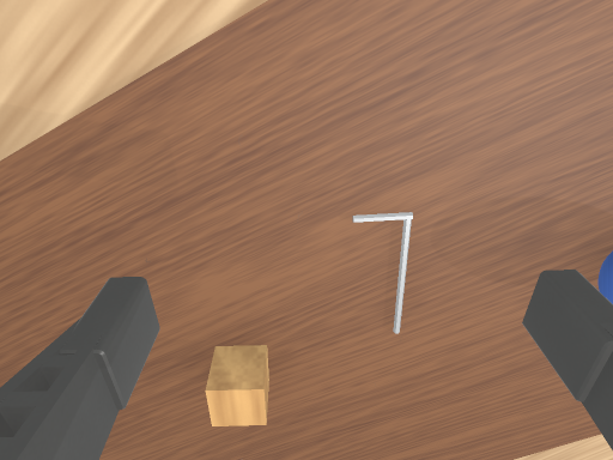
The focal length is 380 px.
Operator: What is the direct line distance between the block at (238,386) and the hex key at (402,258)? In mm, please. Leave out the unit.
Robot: 91
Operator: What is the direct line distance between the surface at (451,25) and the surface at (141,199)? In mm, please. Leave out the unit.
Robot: 125
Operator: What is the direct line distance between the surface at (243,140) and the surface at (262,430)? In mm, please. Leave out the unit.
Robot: 172
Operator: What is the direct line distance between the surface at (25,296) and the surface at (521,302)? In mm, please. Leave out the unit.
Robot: 226
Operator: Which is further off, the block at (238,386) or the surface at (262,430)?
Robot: surface at (262,430)
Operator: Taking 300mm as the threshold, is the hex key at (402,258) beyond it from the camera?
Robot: No.
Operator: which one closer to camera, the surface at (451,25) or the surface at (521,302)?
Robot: surface at (451,25)
